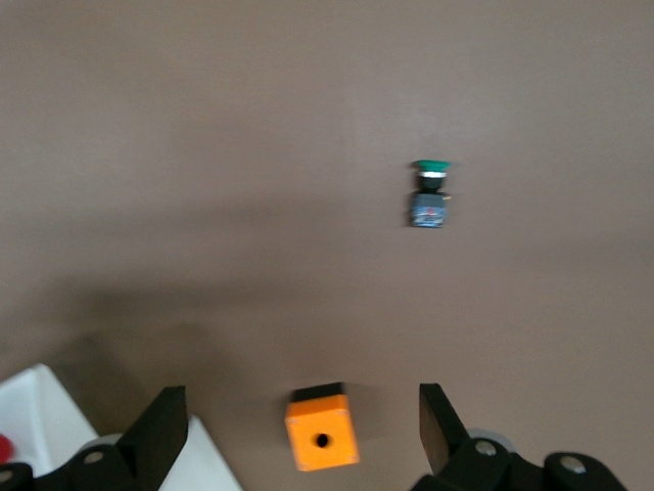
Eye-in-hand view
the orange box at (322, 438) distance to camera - 49.6 cm
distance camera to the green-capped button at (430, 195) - 46.3 cm
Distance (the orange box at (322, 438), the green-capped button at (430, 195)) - 32.8 cm
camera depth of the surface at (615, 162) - 47.5 cm
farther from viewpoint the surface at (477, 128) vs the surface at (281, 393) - the surface at (281, 393)
